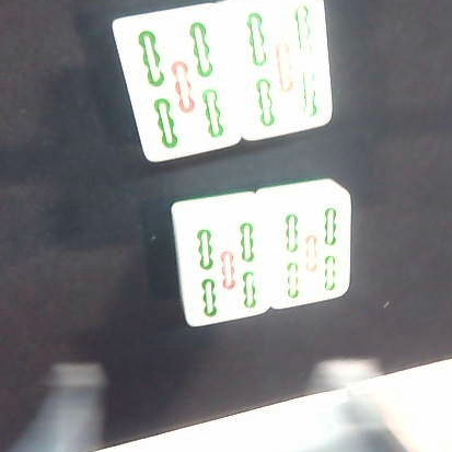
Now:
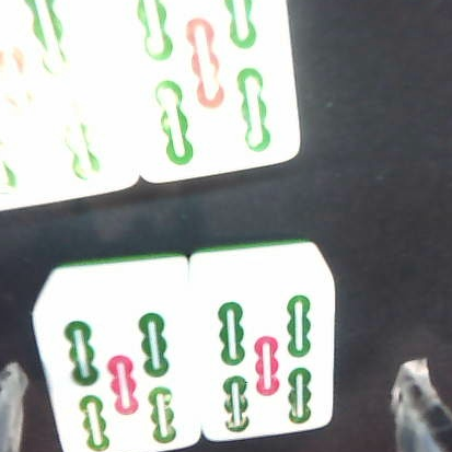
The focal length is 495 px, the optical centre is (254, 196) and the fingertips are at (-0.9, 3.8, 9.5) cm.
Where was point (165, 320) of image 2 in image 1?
[253, 226]
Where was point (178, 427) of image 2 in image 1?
[258, 298]
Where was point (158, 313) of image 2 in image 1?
[249, 222]
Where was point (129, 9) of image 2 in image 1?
[245, 37]
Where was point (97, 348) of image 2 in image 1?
[214, 246]
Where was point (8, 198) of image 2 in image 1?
[171, 152]
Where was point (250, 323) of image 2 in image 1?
[302, 226]
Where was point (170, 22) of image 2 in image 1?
[266, 45]
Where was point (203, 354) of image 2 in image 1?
[275, 246]
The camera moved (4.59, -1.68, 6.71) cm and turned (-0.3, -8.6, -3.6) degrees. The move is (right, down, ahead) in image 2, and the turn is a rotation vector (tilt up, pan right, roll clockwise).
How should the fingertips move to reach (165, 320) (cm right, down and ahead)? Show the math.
Match in image 1: (253, 226)
Lens distortion: small
With the camera's turn undone = (253, 226) rotated by (0.3, 8.6, 3.6) degrees = (326, 226)
Disparity in x = 326 - 165 = 161 px
Pixels from centre = 326 - 254 = 72 px
Depth = (focal length * move right - pixels from centre * move ahead) / disparity = (495 * 4.59 - 72 * 6.71) / 161 = (2272.05 - 483.12) / 161 = 1788.93 / 161 = 11.1 cm
Right of the camera = (x - centre x) * depth / focal length = (165 - 254) * 11.1 / 495 = -2.0 cm
Down from the camera = (y - centre y) * depth / focal length = (320 - 196) * 11.1 / 495 = 2.8 cm
Offset = (right, down, depth) - fingertips = (-2.0, 2.8, 11.1) - (-0.9, 3.8, 9.5) = (-1.1, -1.0, 1.6) cm
Between the fingers? no
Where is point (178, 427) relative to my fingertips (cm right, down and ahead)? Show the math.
Match in image 1: (258, 298)
Lens distortion: small
With the camera's turn undone = (258, 298) rotated by (0.3, 8.6, 3.6) degrees = (326, 299)
Disparity in x = 326 - 178 = 148 px
Pixels from centre = 326 - 254 = 72 px
Depth = (focal length * move right - pixels from centre * move ahead) / disparity = (495 * 4.59 - 72 * 6.71) / 148 = (2272.05 - 483.12) / 148 = 1788.93 / 148 = 12.1 cm
Right of the camera = (x - centre x) * depth / focal length = (178 - 254) * 12.1 / 495 = -1.9 cm
Down from the camera = (y - centre y) * depth / focal length = (427 - 196) * 12.1 / 495 = 5.6 cm
Offset = (right, down, depth) - fingertips = (-1.9, 5.6, 12.1) - (-0.9, 3.8, 9.5) = (-1.0, 1.8, 2.6) cm
Between the fingers? no
